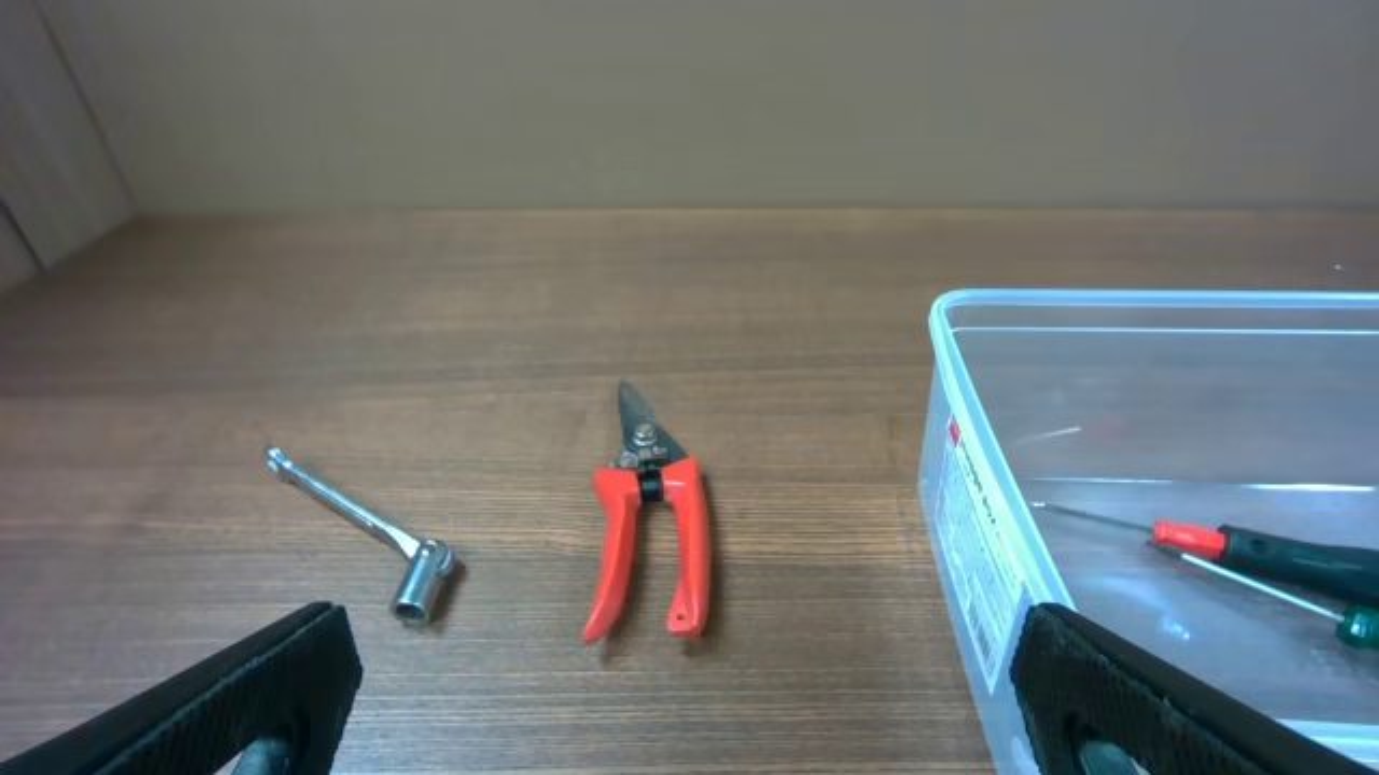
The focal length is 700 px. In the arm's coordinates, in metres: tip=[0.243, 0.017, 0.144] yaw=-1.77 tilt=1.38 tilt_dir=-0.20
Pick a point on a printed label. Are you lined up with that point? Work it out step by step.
Printed label: at (987, 584)
Going straight down, the gripper lands: below the image
Error right in the image ~ 0.088 m
Error up in the image ~ 0.075 m
Image right, in the arm's axes = (cos(yaw), sin(yaw)) = (cos(-1.77), sin(-1.77)) = (-0.198, -0.980)
Image up, in the arm's axes = (-sin(yaw), cos(yaw)) = (0.980, -0.198)
Move = error right * image right + error up * image up = 0.088 * (-0.198, -0.980) + 0.075 * (0.980, -0.198) = (0.056, -0.101) m
Target = tip + move = (0.243, 0.017) + (0.056, -0.101) = (0.299, -0.084) m
Distance to move = sqrt(0.056**2 + (-0.101)**2) = 0.115 m
Lined up (within 0.02 m)? 0.115 >= 0.02, so no
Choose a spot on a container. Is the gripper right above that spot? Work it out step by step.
Container: at (1143, 407)
Going straight down, the gripper lands: below the image
Error right in the image ~ 0.199 m
Error up in the image ~ 0.186 m
Image right, in the arm's axes = (cos(yaw), sin(yaw)) = (cos(-1.77), sin(-1.77)) = (-0.198, -0.980)
Image up, in the arm's axes = (-sin(yaw), cos(yaw)) = (0.980, -0.198)
Move = error right * image right + error up * image up = 0.199 * (-0.198, -0.980) + 0.186 * (0.980, -0.198) = (0.143, -0.232) m
Target = tip + move = (0.243, 0.017) + (0.143, -0.232) = (0.386, -0.215) m
Distance to move = sqrt(0.143**2 + (-0.232)**2) = 0.273 m
Lined up (within 0.02 m)? 0.273 >= 0.02, so no
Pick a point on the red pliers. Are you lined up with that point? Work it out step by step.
Red pliers: at (653, 472)
Going straight down, the gripper lands: below the image
Error right in the image ~ -0.021 m
Error up in the image ~ 0.190 m
Image right, in the arm's axes = (cos(yaw), sin(yaw)) = (cos(-1.77), sin(-1.77)) = (-0.198, -0.980)
Image up, in the arm's axes = (-sin(yaw), cos(yaw)) = (0.980, -0.198)
Move = error right * image right + error up * image up = -0.021 * (-0.198, -0.980) + 0.190 * (0.980, -0.198) = (0.190, -0.017) m
Target = tip + move = (0.243, 0.017) + (0.190, -0.017) = (0.433, 0.000) m
Distance to move = sqrt(0.190**2 + (-0.017)**2) = 0.191 m
Lined up (within 0.02 m)? 0.191 >= 0.02, so no
